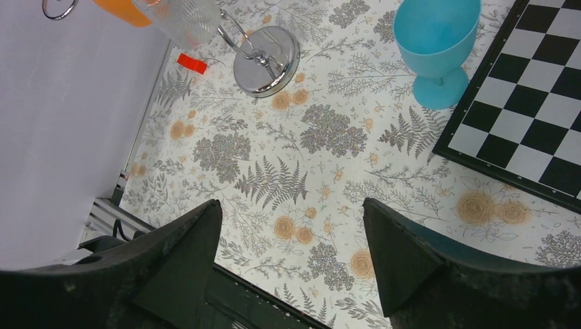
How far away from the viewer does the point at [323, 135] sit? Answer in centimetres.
51.3cm
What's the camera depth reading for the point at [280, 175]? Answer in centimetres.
53.9cm
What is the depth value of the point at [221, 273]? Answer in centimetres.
55.6cm
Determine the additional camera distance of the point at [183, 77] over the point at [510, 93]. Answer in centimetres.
33.7cm
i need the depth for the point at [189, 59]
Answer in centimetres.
69.5cm
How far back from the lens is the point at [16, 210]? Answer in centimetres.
65.9cm
